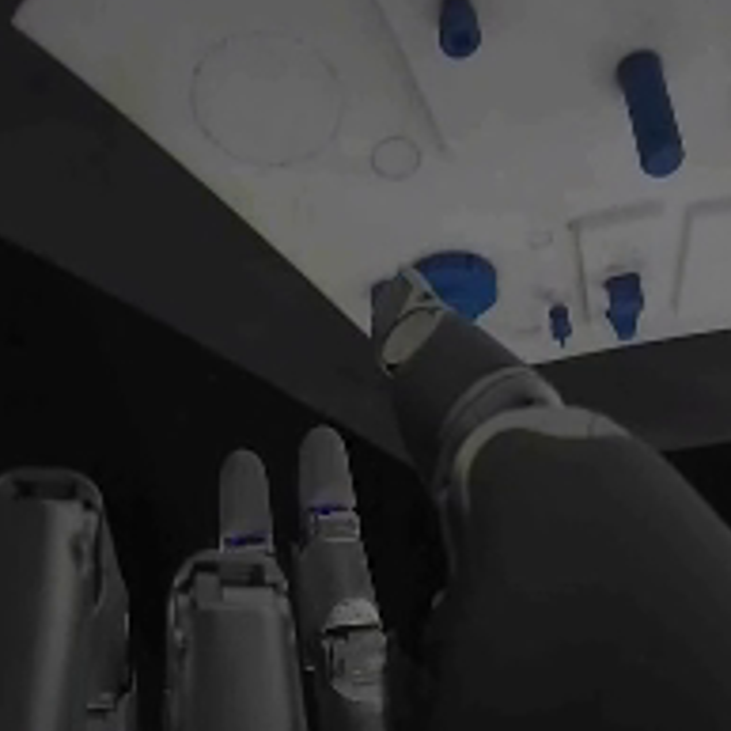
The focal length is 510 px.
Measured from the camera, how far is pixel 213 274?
1.023 feet

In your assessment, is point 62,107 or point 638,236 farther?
point 638,236

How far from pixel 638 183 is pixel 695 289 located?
11.6 cm

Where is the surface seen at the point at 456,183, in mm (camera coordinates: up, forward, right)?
(74, 253, 43)

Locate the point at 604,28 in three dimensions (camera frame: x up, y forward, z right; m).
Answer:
(0.100, 0.161, 0.079)

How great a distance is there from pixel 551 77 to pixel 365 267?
15.3 cm

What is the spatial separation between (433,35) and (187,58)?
91 millimetres

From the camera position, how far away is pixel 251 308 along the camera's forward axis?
13.71 inches

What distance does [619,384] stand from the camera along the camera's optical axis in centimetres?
46.7

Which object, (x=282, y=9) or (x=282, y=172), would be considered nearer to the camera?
(x=282, y=9)

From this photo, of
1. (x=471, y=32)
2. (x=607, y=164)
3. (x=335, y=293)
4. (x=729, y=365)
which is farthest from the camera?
(x=729, y=365)

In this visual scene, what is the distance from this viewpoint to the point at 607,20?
0.157 m

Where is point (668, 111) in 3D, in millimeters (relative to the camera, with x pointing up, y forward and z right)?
(78, 158, 102)

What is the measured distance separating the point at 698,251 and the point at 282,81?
0.804 ft

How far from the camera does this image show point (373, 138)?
22.9 cm

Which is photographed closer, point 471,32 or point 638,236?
point 471,32

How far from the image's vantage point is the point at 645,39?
161mm

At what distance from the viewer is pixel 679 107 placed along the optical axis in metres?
0.198

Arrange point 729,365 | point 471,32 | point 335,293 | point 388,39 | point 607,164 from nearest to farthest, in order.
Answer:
point 471,32 < point 388,39 < point 607,164 < point 335,293 < point 729,365

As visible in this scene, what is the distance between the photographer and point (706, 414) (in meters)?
0.542

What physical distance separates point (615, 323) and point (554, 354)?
8.9 cm

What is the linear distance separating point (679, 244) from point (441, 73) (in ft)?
0.605

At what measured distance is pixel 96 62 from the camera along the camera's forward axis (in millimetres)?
179
